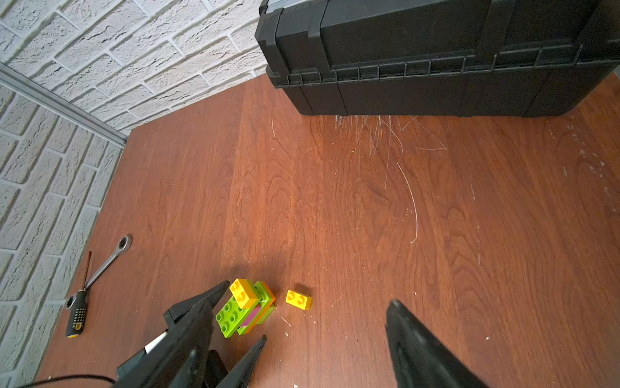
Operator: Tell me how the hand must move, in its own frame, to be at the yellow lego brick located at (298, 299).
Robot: left by 0.4 centimeters, down by 18.0 centimeters and forward by 14.9 centimeters
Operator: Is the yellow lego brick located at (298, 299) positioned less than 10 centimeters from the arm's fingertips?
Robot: no
